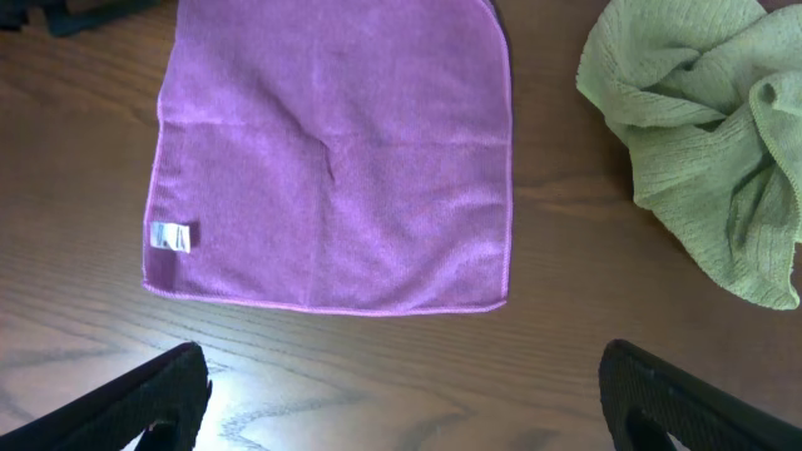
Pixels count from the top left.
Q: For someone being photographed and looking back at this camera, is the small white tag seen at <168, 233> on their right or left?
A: right
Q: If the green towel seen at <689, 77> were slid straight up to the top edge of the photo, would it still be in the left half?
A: no
